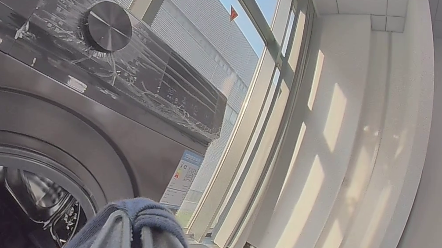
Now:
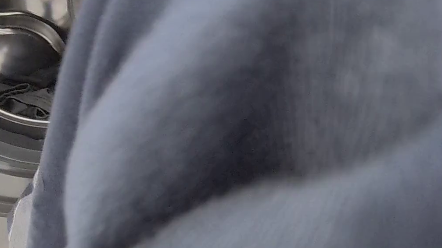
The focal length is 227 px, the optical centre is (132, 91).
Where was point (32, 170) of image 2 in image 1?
out of view
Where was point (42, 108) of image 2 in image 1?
out of view
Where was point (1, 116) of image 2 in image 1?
out of view
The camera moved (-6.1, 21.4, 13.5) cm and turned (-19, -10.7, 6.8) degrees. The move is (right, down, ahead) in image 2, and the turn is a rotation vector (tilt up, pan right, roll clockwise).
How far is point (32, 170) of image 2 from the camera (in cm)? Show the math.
Match in image 1: out of view, so can't triangulate
Estimated depth ≈ 22.0 cm
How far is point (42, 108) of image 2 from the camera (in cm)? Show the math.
Match in image 1: out of view, so can't triangulate
Estimated depth ≈ 29.4 cm
